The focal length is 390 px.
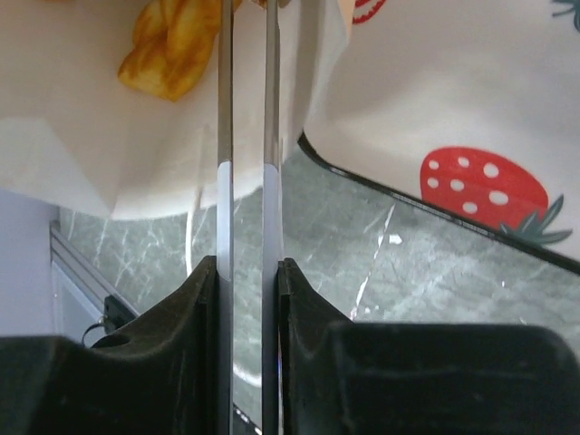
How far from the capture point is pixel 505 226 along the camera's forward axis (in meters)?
0.213

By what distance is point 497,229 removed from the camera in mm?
214

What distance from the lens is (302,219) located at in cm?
31.1

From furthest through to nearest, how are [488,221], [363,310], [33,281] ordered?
[33,281] > [363,310] > [488,221]

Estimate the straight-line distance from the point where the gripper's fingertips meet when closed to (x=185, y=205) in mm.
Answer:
86

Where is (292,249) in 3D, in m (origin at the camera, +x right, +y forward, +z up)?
(0.001, 0.323, -0.026)

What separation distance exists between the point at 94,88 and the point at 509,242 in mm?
254

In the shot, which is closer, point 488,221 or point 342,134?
point 488,221

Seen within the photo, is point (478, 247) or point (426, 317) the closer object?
point (478, 247)

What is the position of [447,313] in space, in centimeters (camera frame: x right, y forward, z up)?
(10.0, 25.5, -6.1)

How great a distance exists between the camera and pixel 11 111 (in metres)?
0.202

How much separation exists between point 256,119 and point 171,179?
2.42 inches

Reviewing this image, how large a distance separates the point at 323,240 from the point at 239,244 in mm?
93

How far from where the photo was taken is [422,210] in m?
0.251

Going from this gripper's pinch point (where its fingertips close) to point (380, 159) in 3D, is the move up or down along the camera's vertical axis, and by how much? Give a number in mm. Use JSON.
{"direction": "up", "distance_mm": 56}

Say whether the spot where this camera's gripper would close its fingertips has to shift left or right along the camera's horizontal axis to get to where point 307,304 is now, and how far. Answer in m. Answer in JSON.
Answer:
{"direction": "right", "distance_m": 0.018}

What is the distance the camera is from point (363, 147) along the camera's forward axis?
26.4 centimetres

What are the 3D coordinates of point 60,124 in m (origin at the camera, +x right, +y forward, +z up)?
(-0.134, 0.220, 0.054)

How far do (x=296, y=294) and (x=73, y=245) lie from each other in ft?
1.980

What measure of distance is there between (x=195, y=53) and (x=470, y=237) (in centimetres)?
19.9

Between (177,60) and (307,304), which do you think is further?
(177,60)

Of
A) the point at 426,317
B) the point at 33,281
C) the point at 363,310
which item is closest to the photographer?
the point at 426,317

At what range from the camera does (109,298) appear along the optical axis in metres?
0.538

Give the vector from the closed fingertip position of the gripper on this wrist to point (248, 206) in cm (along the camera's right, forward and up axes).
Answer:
(-2.2, 19.3, 2.8)

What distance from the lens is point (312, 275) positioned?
12.43 inches

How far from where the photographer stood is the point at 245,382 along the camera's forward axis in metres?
0.399

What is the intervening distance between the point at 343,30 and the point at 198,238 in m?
0.255
